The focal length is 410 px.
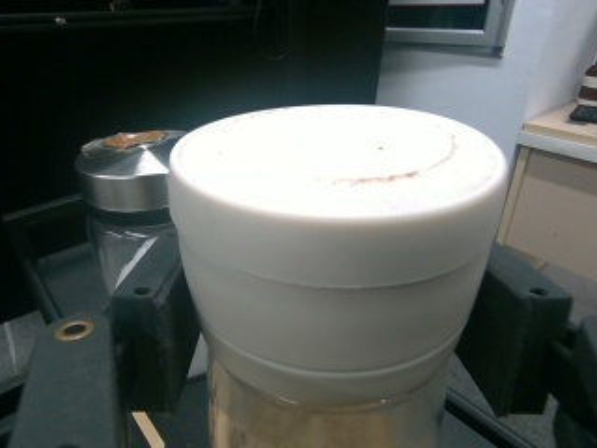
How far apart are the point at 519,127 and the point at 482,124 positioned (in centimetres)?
11.0

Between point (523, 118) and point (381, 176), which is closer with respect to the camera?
point (381, 176)

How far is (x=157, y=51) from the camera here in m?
1.16

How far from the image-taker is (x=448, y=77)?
1.33 meters

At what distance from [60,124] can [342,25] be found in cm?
90.3

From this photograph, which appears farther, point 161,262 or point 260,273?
point 161,262

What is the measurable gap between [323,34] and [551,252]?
100.8 cm

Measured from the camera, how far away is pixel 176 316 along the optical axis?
3.08 inches

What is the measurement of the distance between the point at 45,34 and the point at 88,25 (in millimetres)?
105

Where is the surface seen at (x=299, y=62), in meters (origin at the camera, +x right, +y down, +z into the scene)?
(0.002, -0.552, 1.385)

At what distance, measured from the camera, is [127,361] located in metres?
0.07

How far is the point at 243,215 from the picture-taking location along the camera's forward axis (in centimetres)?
5.8

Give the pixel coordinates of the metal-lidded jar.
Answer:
(125, 172)

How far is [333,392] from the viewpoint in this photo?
0.230 ft

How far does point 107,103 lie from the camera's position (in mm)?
1136

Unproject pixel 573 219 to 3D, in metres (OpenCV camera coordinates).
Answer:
(0.808, -0.014, 1.217)

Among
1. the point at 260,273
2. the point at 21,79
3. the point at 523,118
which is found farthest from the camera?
the point at 523,118

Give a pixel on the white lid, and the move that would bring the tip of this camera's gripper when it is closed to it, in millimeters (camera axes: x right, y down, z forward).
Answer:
(336, 196), offset (1, -10, -54)

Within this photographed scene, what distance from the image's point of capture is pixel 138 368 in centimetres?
7.6
